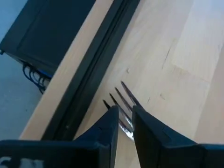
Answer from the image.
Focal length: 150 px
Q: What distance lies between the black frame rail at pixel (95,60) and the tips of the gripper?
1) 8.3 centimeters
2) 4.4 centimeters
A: 2) 4.4 centimeters
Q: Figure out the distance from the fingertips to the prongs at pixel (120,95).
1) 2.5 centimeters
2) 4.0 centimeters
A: 1) 2.5 centimeters
